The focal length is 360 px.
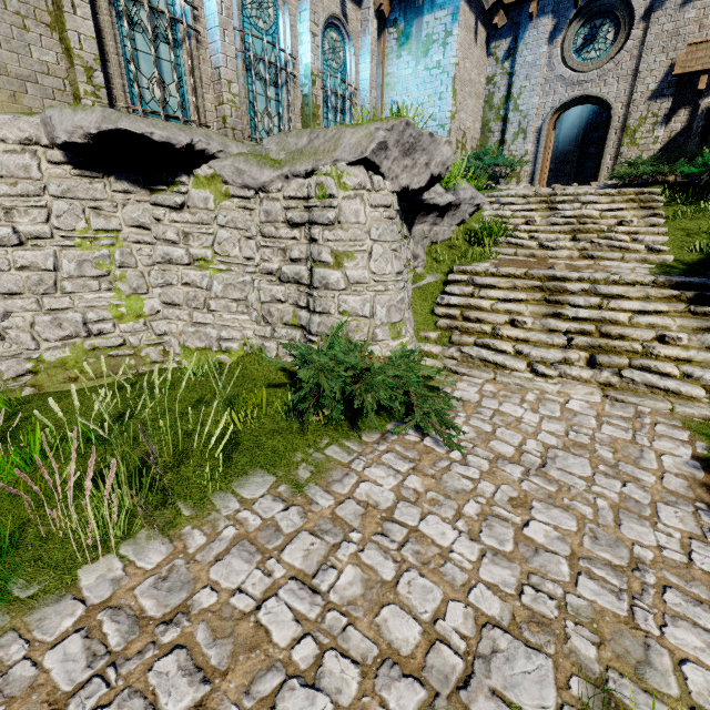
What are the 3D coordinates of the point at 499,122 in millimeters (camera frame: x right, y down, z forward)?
(5674, -9109, 13914)

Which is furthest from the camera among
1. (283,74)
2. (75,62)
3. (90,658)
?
(283,74)

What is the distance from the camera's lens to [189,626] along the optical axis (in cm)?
252

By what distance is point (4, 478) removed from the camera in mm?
3838

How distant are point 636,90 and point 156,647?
1719 cm

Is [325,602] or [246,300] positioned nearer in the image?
[325,602]

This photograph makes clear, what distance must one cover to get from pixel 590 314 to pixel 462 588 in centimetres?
582

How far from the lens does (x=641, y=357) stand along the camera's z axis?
6.03 metres

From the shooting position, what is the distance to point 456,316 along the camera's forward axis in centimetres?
753

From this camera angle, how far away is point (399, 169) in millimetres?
6156

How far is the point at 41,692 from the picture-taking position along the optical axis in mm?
2125

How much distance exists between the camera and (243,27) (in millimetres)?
8844

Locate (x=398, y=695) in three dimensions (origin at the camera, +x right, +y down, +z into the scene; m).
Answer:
(0.28, 2.15, 2.24)

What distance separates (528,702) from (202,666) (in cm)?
210

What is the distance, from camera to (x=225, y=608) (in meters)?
2.64

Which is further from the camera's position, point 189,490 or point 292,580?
point 189,490

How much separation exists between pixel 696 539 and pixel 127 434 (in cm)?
655

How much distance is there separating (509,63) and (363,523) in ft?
55.3

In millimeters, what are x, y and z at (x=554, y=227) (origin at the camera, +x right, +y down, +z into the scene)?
(5272, -3363, 9398)

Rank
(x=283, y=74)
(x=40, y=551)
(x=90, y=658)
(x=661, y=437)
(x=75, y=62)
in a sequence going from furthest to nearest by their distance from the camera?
(x=283, y=74) → (x=75, y=62) → (x=661, y=437) → (x=40, y=551) → (x=90, y=658)

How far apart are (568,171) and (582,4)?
7.03 m

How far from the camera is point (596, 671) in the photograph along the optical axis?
8.00 feet

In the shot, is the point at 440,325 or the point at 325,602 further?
the point at 440,325
